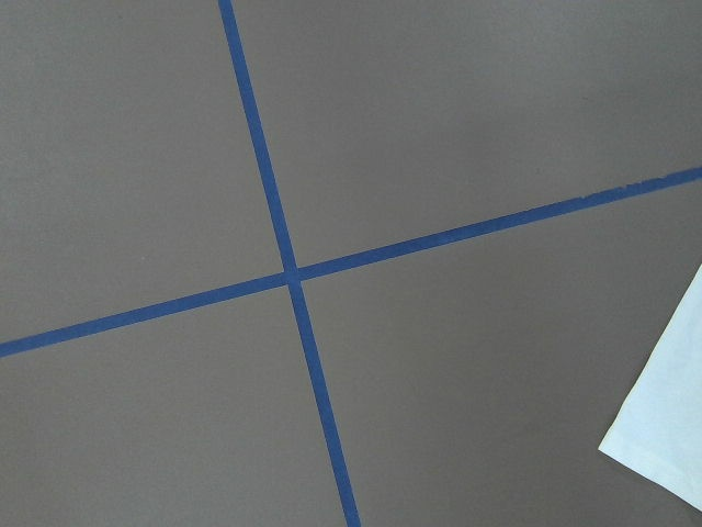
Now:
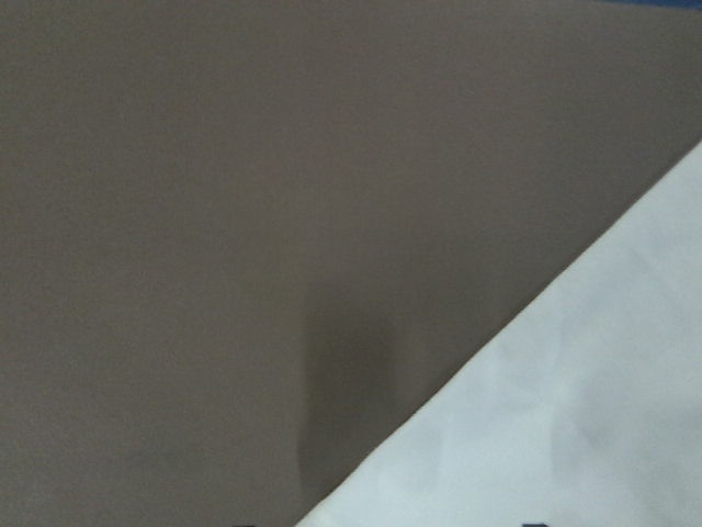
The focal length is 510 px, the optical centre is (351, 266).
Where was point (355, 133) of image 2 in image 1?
[567, 271]
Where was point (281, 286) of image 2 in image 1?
[557, 339]
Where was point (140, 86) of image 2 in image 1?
[484, 278]
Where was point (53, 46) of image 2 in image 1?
[449, 273]
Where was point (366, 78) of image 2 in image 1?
[565, 249]
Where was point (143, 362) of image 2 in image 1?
[514, 384]
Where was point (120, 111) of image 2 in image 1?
[479, 290]
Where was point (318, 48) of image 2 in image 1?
[544, 244]
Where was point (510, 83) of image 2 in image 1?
[620, 234]
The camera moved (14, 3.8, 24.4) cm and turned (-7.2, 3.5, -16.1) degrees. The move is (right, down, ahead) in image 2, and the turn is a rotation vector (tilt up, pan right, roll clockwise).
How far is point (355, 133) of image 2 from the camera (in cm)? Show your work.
Match in image 1: (567, 271)
Lens distortion: small
With the camera's turn undone = (567, 271) rotated by (7.2, -3.5, 16.1) degrees = (531, 262)
Parallax in x = 531 - 355 = 176 px
Pixels from centre = 531 - 351 = 180 px
Depth = (focal length * move right - pixels from centre * move ahead) / parallax = (510 * 14 - 180 * 24.4) / 176 = (7140 - 4392) / 176 = 2748 / 176 = 15.6 cm
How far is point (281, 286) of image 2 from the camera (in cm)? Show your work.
Match in image 1: (557, 339)
Lens distortion: small
With the camera's turn undone = (557, 339) rotated by (7.2, -3.5, 16.1) degrees = (501, 322)
Parallax in x = 501 - 281 = 220 px
Pixels from centre = 501 - 351 = 150 px
Depth = (focal length * move right - pixels from centre * move ahead) / parallax = (510 * 14 - 150 * 24.4) / 220 = (7140 - 3660) / 220 = 3480 / 220 = 15.8 cm
